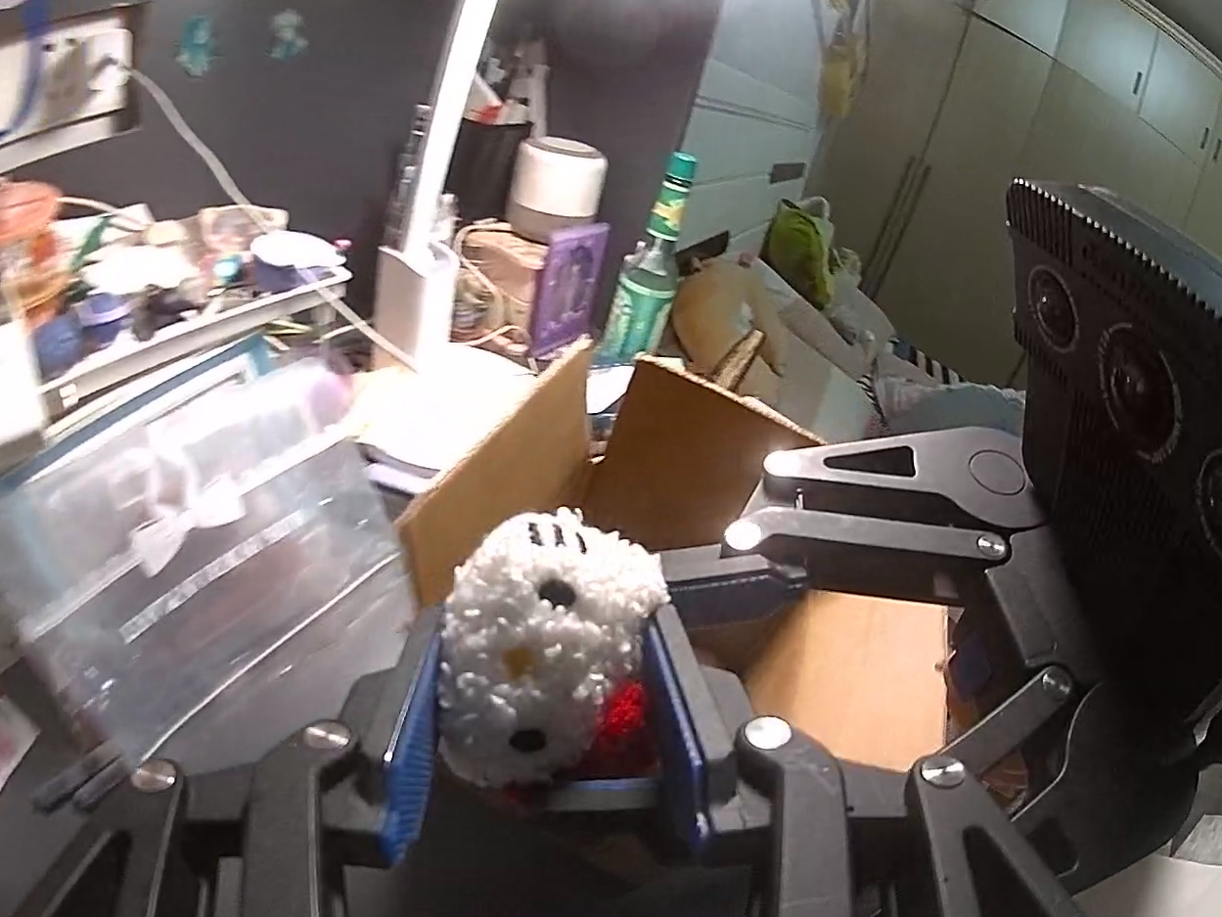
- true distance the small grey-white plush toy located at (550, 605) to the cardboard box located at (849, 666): 18.4 cm
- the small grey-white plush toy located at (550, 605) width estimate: 3.4 cm
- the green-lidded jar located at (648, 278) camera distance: 48.4 cm
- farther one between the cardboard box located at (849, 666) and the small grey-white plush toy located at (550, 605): the cardboard box
